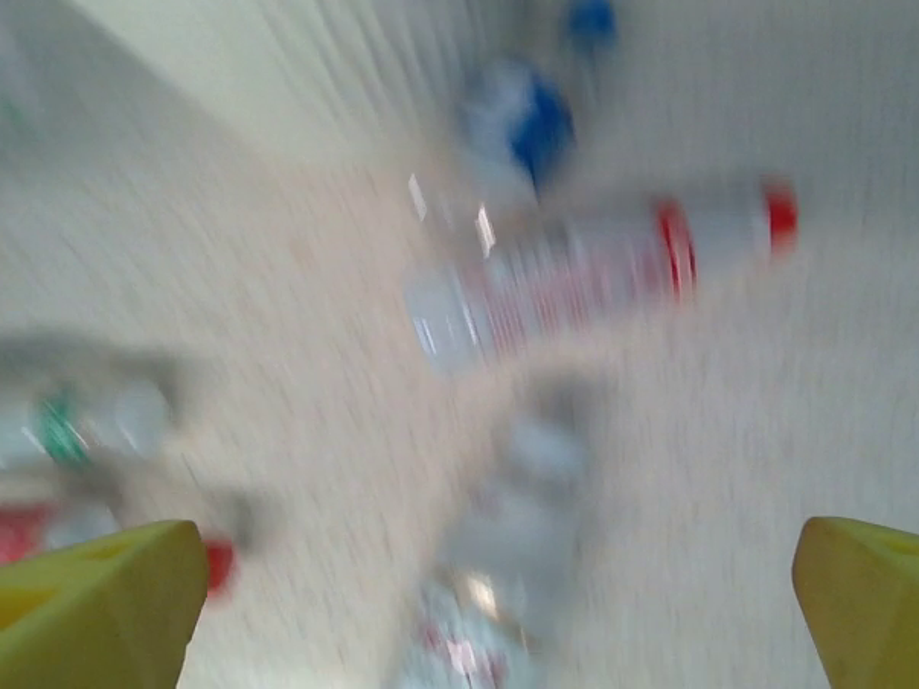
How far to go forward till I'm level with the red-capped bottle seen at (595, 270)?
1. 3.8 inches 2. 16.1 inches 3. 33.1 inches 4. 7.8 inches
4
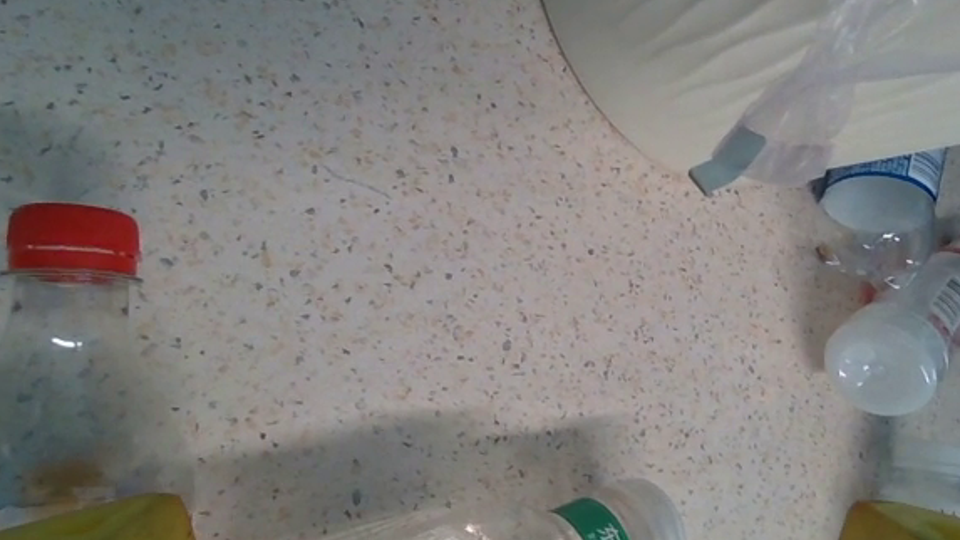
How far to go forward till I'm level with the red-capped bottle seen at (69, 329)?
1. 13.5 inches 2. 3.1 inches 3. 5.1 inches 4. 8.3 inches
2
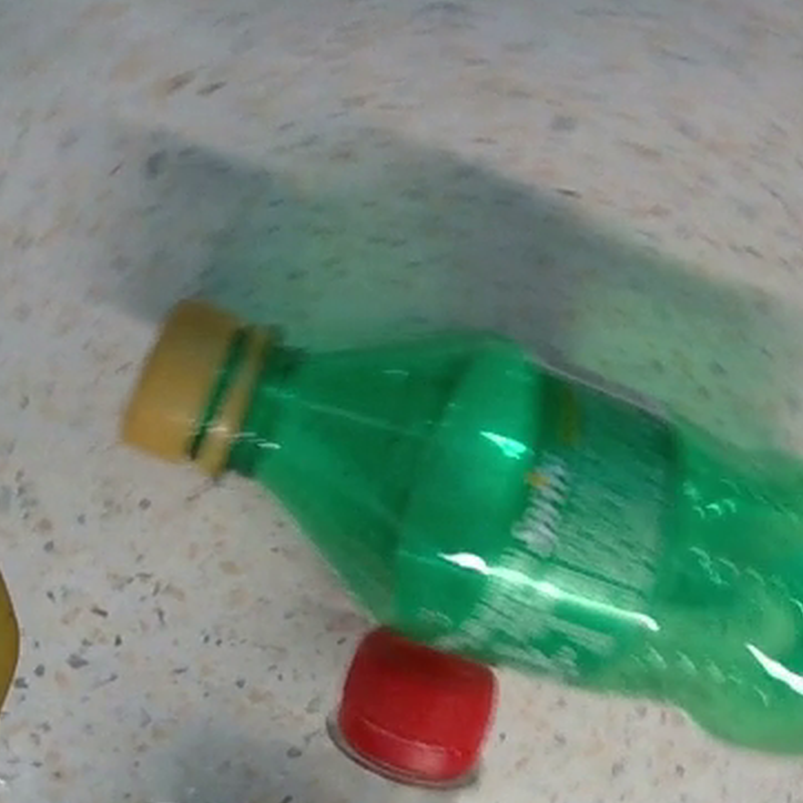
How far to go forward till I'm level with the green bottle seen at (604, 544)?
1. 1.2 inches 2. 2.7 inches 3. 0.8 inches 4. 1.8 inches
4
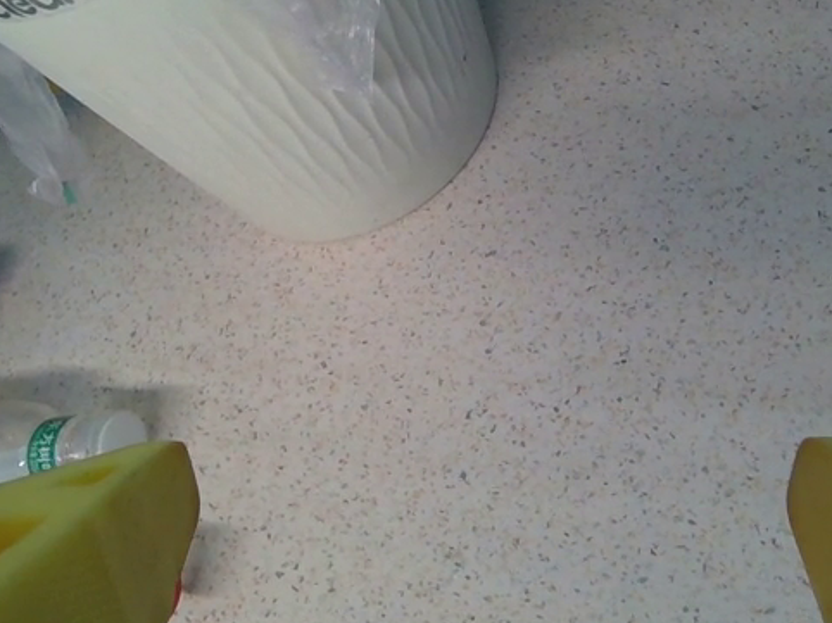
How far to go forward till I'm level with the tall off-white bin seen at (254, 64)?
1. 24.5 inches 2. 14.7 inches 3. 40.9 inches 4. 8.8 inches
4
